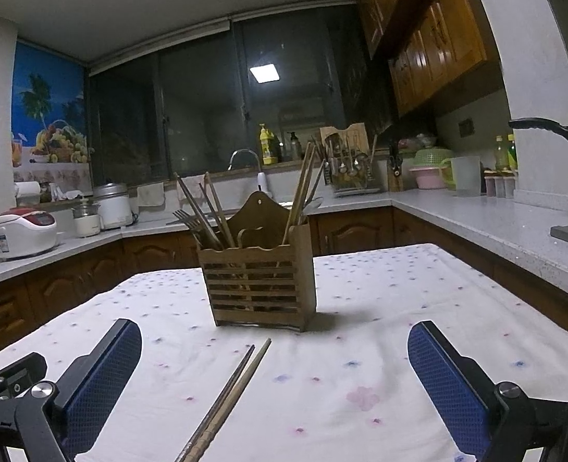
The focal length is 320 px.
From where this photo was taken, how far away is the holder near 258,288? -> approx. 42 centimeters
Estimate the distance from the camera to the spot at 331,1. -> approx. 189 centimeters
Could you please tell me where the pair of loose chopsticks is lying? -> They are lying on the table with the white patterned cover, in front of the utensil holder.
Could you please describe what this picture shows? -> A kitchen is seen from a gripper's camera, with a utensil holder and a pair of chopsticks on a table in front, and counters, cabinets and a dark window behind.
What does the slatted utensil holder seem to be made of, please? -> It seems to be made of wood.
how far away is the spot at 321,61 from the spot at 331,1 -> approx. 51 centimeters
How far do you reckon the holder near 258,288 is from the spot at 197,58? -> approx. 228 centimeters
